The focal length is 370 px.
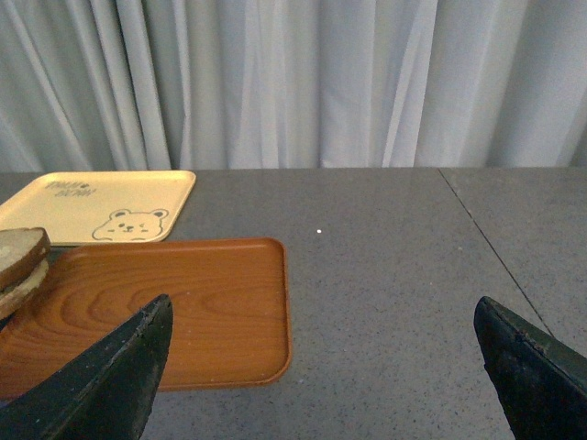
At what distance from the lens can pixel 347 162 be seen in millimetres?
717

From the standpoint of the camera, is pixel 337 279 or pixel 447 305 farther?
pixel 337 279

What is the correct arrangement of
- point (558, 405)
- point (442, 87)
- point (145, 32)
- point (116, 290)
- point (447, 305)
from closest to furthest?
1. point (558, 405)
2. point (447, 305)
3. point (116, 290)
4. point (145, 32)
5. point (442, 87)

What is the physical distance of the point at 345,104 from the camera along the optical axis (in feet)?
2.11

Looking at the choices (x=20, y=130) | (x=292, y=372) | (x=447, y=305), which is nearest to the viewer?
(x=292, y=372)

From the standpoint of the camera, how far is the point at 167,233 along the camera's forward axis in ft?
1.78

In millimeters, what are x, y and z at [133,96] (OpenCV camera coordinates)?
(-293, -233, 663)

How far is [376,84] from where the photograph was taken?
0.62 m

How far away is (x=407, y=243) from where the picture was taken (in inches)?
20.54

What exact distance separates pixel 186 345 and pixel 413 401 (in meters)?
0.23

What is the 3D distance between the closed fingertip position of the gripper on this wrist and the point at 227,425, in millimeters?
268

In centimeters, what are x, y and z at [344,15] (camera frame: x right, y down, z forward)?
(7.8, -32.4, 56.1)

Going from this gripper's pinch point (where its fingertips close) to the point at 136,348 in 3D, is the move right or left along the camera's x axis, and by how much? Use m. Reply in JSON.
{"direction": "left", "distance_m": 0.042}

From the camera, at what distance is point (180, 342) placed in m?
0.38

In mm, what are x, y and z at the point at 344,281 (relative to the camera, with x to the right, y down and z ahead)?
(63, 72, 456)

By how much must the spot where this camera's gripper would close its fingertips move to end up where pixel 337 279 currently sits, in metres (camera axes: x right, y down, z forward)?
(0.048, 0.047, 0.361)

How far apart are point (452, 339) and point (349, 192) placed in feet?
1.07

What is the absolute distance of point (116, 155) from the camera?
71.5cm

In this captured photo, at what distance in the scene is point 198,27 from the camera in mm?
599

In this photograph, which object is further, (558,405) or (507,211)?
(507,211)

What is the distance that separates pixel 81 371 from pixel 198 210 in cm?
55.4

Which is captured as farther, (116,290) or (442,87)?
(442,87)

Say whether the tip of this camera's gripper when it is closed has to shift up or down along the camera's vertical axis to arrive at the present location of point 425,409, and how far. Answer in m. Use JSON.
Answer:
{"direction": "down", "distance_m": 0.141}

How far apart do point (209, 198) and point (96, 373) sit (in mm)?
586

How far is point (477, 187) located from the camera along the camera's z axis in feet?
2.19

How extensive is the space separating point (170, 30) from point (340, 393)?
599 millimetres

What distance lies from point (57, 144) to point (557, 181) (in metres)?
0.97
